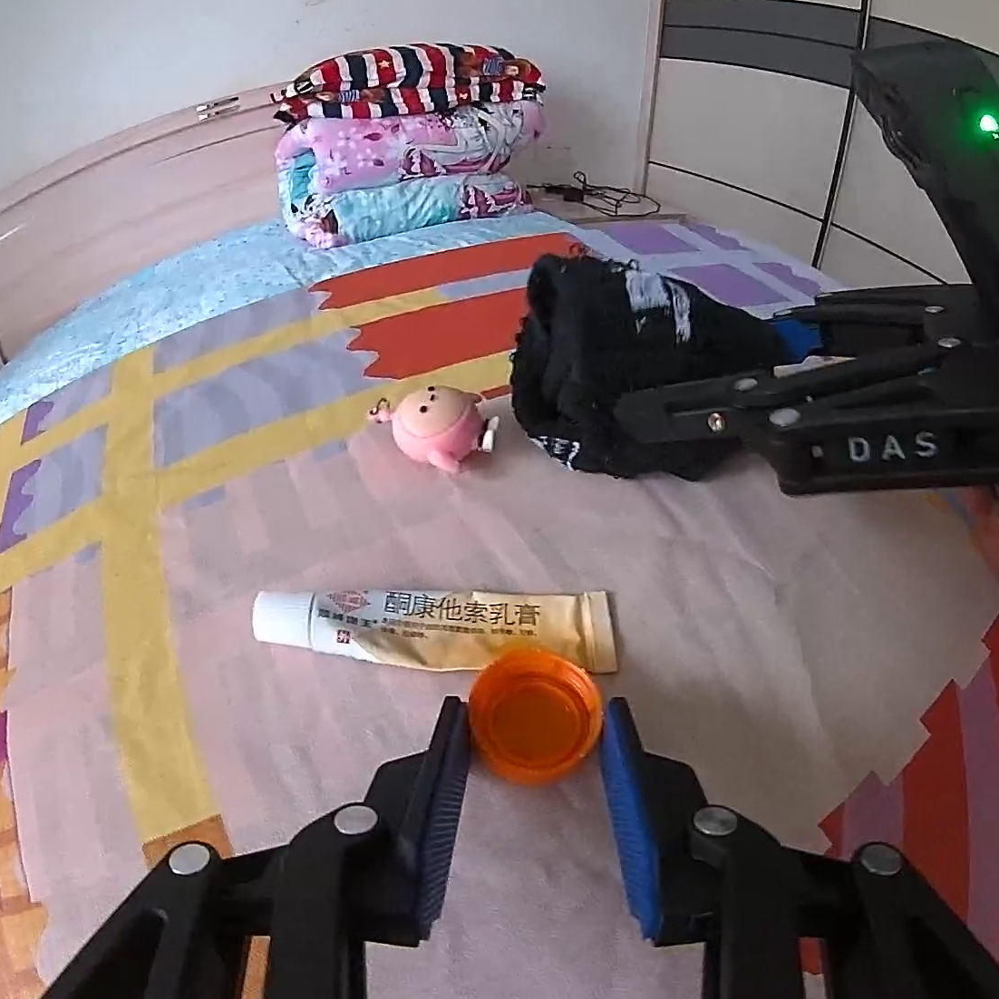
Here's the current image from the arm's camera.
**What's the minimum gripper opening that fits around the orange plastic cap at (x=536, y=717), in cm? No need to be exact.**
Approximately 3 cm

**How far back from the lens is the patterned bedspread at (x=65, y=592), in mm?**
Approximately 144 mm

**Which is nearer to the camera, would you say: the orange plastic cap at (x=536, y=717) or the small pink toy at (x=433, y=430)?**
The orange plastic cap

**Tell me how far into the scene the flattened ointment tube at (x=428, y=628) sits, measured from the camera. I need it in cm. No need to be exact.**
Approximately 14 cm

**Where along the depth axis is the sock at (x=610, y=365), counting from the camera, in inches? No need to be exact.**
Approximately 6 in

